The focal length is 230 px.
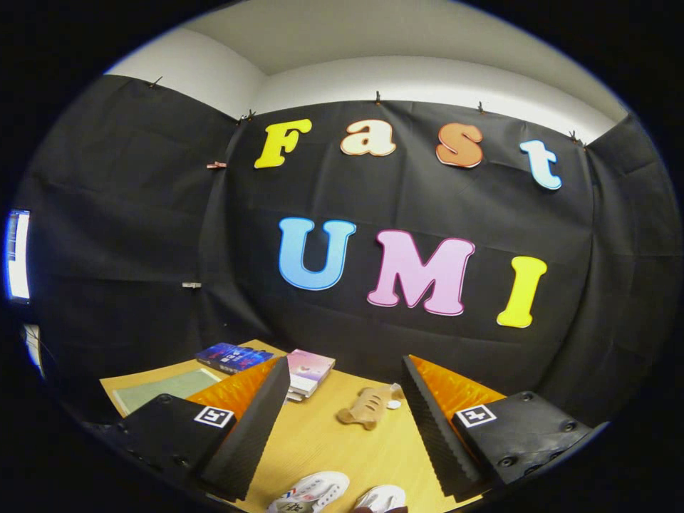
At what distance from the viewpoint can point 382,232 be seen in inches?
33.09

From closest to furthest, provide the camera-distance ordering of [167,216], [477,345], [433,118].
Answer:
[477,345]
[433,118]
[167,216]

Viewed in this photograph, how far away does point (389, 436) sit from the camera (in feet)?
1.357

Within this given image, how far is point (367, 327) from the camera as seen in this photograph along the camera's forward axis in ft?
2.777

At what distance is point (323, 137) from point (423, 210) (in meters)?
0.604

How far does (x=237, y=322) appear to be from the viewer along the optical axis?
107.8cm

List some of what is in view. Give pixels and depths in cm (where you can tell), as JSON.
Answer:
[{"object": "tan plush toy", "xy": [367, 409], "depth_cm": 49.0}, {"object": "pink cover", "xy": [308, 372], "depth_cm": 62.4}, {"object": "lit screen", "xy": [17, 254]}, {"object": "wooden table", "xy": [323, 442]}, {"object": "green mat", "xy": [162, 390]}]

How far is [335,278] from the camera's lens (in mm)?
896

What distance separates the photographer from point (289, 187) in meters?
0.993

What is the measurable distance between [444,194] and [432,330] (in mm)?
571

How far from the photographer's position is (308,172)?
96.1 cm

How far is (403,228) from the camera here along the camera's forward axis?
816 millimetres

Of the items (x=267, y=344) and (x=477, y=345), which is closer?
(x=477, y=345)

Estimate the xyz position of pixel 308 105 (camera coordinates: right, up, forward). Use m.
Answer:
(-0.193, 0.940, 1.007)

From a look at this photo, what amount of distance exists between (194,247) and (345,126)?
1021 millimetres

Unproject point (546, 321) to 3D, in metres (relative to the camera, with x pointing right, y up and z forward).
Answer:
(0.782, -0.278, 0.604)

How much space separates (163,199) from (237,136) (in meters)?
0.651

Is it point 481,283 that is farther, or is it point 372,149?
point 372,149
